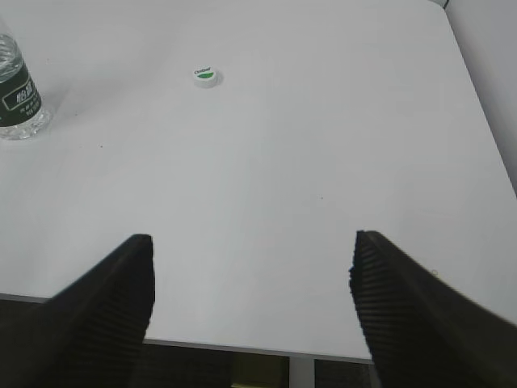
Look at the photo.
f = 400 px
Which is horizontally closer to the image's right edge, the bottle at column 24, row 116 or the white cap at column 205, row 76?
a) the bottle
b) the white cap
b) the white cap
If the bottle at column 24, row 116 slid sideways at a constant speed, which way, right or left, would get it out of the photo sooner?
a) right
b) left
b) left
